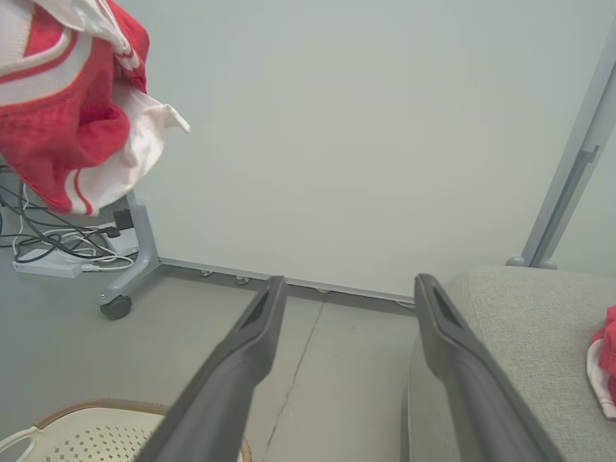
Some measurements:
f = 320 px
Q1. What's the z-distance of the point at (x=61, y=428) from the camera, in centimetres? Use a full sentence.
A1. Along the camera's viewing axis, the point at (x=61, y=428) is 42.3 cm out.

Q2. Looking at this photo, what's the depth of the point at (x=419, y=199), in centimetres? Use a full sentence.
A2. The point at (x=419, y=199) is at a depth of 67.9 cm.

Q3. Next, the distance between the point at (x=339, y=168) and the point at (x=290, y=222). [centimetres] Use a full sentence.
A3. The distance of the point at (x=339, y=168) from the point at (x=290, y=222) is about 18.1 cm.

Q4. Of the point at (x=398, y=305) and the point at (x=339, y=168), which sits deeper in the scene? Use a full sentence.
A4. Comparing the point at (x=398, y=305) with the point at (x=339, y=168), the object at greater depth is the point at (x=398, y=305).

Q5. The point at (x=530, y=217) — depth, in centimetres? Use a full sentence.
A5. The z-distance from the camera to the point at (x=530, y=217) is 63.4 cm.

